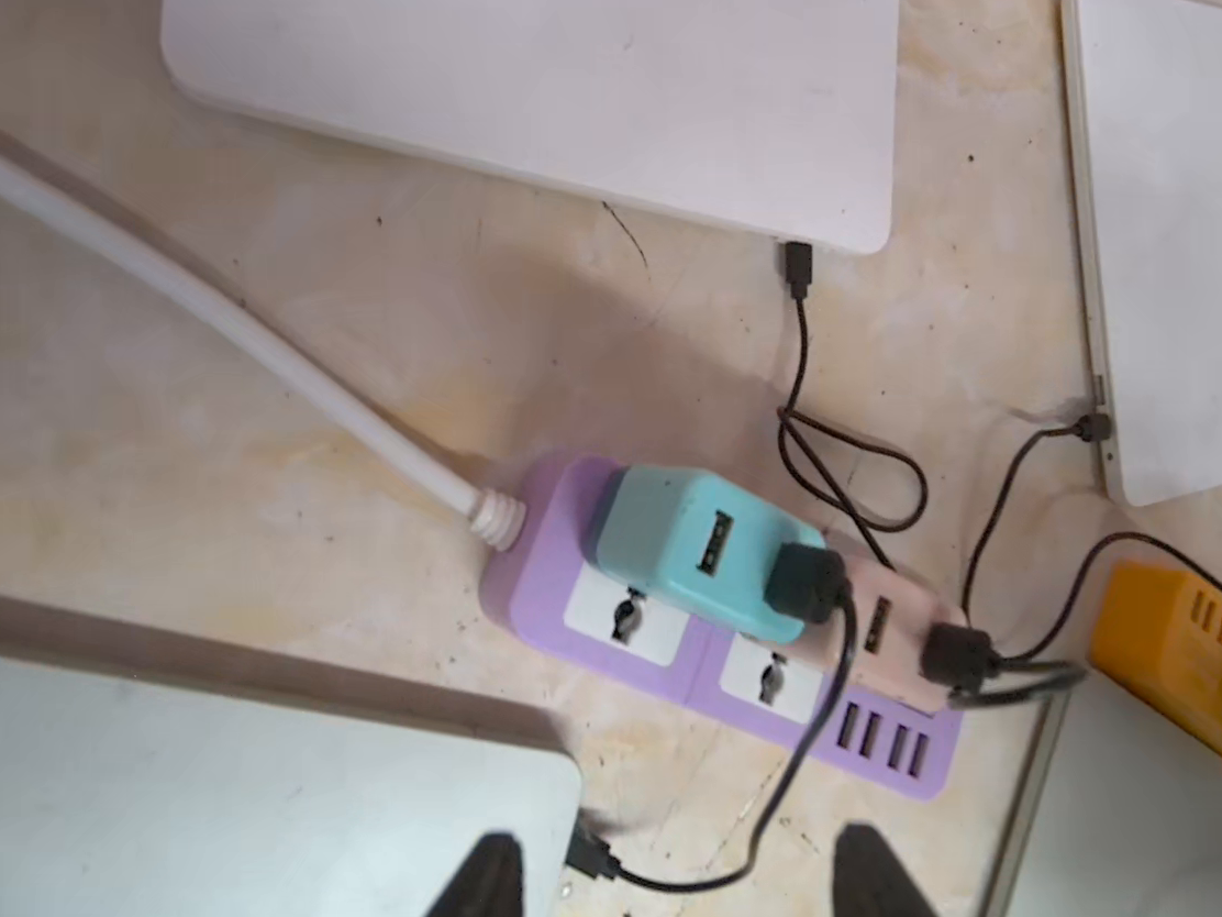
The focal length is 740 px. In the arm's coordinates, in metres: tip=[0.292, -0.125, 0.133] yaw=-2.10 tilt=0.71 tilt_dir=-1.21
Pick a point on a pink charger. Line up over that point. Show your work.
Pink charger: pixel (897, 617)
Going straight down, the gripper lands at: (461, 674)
Gap right in the picture ~ 0.083 m
Gap up in the picture ~ 0.018 m
Picture right, in the arm's axes = (cos(yaw), sin(yaw)) = (cos(-2.10), sin(-2.10)) = (-0.505, -0.863)
Picture up, in the arm's axes = (-sin(yaw), cos(yaw)) = (0.863, -0.505)
Move = gap right * picture right + gap up * picture up = 0.083 * (-0.505, -0.863) + 0.018 * (0.863, -0.505) = (-0.026, -0.081) m
Target = tip + move = (0.292, -0.125) + (-0.026, -0.081) = (0.266, -0.206) m
Length of the move = sqrt((-0.026)**2 + (-0.081)**2) = 0.085 m
Lined up to begin with (within 0.02 m)? 0.085 >= 0.02, so no
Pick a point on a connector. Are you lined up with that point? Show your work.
Connector: pixel (593, 848)
Going straight down, the gripper lands at: (461, 674)
Gap right in the picture ~ 0.036 m
Gap up in the picture ~ -0.047 m
Picture right, in the arm's axes = (cos(yaw), sin(yaw)) = (cos(-2.10), sin(-2.10)) = (-0.505, -0.863)
Picture up, in the arm's axes = (-sin(yaw), cos(yaw)) = (0.863, -0.505)
Move = gap right * picture right + gap up * picture up = 0.036 * (-0.505, -0.863) + (-0.047) * (0.863, -0.505) = (-0.059, -0.007) m
Target = tip + move = (0.292, -0.125) + (-0.059, -0.007) = (0.233, -0.132) m
Length of the move = sqrt((-0.059)**2 + (-0.007)**2) = 0.059 m
Lined up (within 0.02 m)? 0.059 >= 0.02, so no
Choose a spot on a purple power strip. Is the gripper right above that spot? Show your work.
Purple power strip: pixel (551, 509)
Going straight down, the gripper lands at: (461, 674)
Gap right in the picture ~ 0.015 m
Gap up in the picture ~ 0.042 m
Picture right, in the arm's axes = (cos(yaw), sin(yaw)) = (cos(-2.10), sin(-2.10)) = (-0.505, -0.863)
Picture up, in the arm's axes = (-sin(yaw), cos(yaw)) = (0.863, -0.505)
Move = gap right * picture right + gap up * picture up = 0.015 * (-0.505, -0.863) + 0.042 * (0.863, -0.505) = (0.029, -0.034) m
Target = tip + move = (0.292, -0.125) + (0.029, -0.034) = (0.321, -0.159) m
Length of the move = sqrt(0.029**2 + (-0.034)**2) = 0.045 m
Lined up (within 0.02 m)? 0.045 >= 0.02, so no
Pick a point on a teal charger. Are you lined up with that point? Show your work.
Teal charger: pixel (681, 540)
Going straight down, the gripper lands at: (461, 674)
Gap right in the picture ~ 0.027 m
Gap up in the picture ~ 0.037 m
Picture right, in the arm's axes = (cos(yaw), sin(yaw)) = (cos(-2.10), sin(-2.10)) = (-0.505, -0.863)
Picture up, in the arm's axes = (-sin(yaw), cos(yaw)) = (0.863, -0.505)
Move = gap right * picture right + gap up * picture up = 0.027 * (-0.505, -0.863) + 0.037 * (0.863, -0.505) = (0.018, -0.042) m
Target = tip + move = (0.292, -0.125) + (0.018, -0.042) = (0.310, -0.167) m
Length of the move = sqrt(0.018**2 + (-0.042)**2) = 0.046 m
Lined up (within 0.02 m)? 0.046 >= 0.02, so no
